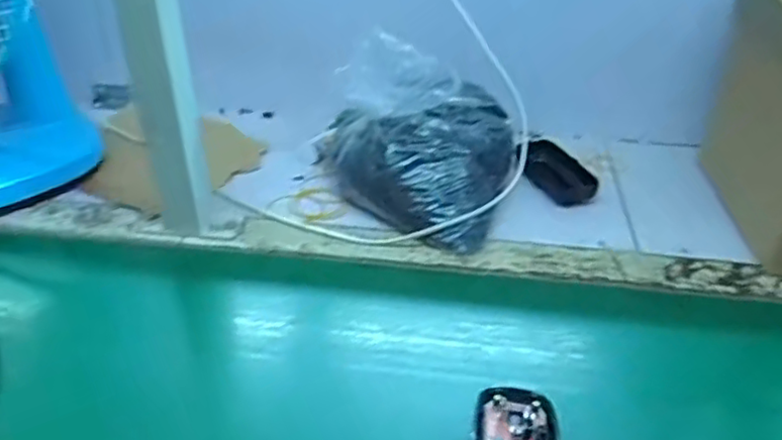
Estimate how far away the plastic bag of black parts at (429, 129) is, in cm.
69.8
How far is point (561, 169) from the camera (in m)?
0.721
